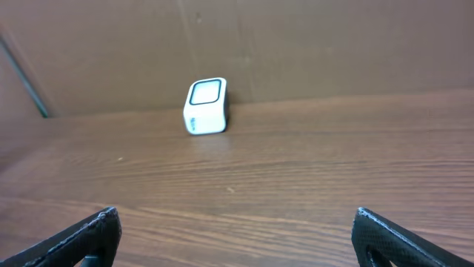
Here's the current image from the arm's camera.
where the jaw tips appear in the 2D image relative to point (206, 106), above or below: below
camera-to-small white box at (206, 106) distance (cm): 52.0
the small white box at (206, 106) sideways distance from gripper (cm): 6.5 to the left
